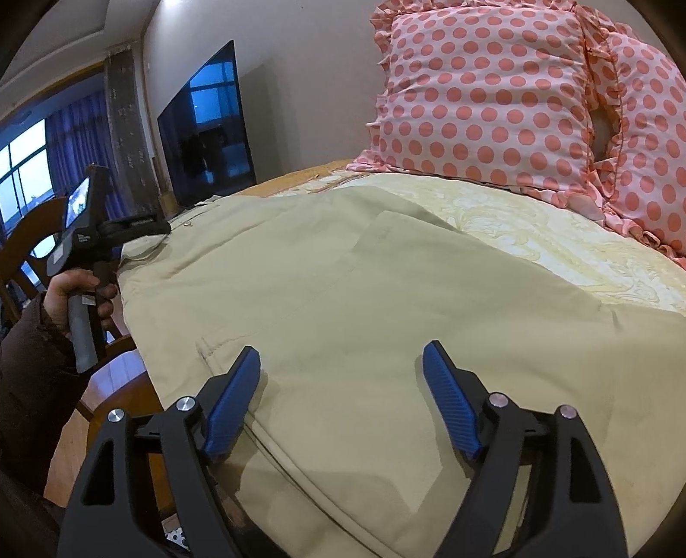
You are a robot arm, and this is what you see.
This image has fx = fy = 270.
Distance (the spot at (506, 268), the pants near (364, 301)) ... 104 mm
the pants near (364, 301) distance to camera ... 162 mm
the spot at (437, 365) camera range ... 99 mm
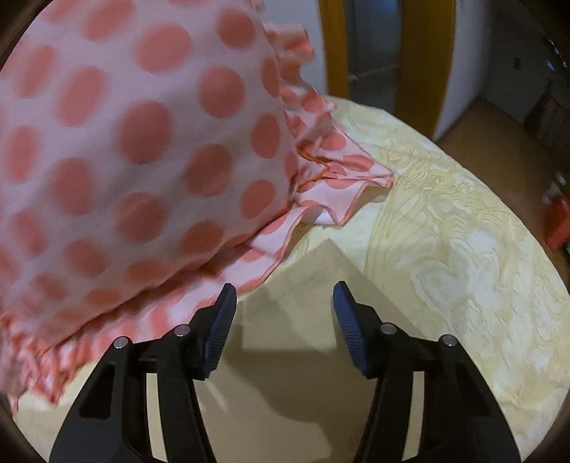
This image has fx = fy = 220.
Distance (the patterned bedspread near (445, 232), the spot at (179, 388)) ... 180 mm
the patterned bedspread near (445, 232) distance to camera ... 133 mm
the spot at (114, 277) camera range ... 86 mm
